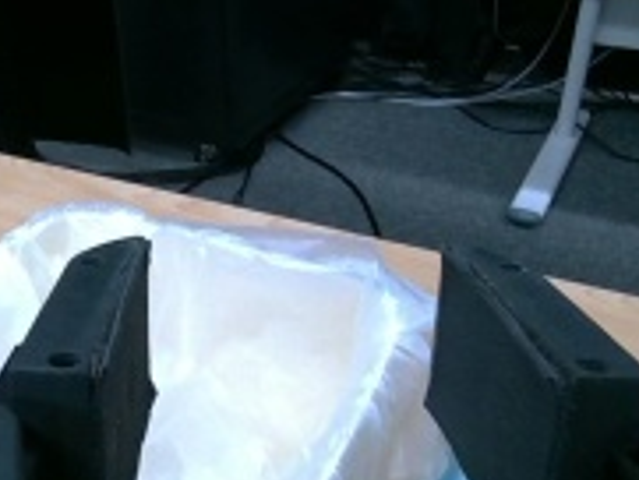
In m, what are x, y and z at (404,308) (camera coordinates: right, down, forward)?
(0.027, 0.022, 0.252)

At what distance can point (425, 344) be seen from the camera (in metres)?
0.247

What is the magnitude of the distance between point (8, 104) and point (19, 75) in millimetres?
92

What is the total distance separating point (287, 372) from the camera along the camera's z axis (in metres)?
0.296

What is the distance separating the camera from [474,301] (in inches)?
3.65

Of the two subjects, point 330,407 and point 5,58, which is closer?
point 330,407

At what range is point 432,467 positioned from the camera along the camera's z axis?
259 mm

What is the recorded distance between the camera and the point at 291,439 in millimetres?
294

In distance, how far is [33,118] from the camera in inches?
65.22

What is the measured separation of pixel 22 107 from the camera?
62.22 inches

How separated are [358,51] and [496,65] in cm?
38.4

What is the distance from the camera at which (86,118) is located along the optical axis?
1.663 metres

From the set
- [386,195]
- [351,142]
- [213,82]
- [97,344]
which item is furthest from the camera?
[351,142]

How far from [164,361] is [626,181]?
1644 millimetres

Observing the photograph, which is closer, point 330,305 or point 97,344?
point 97,344

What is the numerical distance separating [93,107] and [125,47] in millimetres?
149

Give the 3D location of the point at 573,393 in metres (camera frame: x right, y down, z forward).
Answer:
(0.023, 0.014, 0.073)
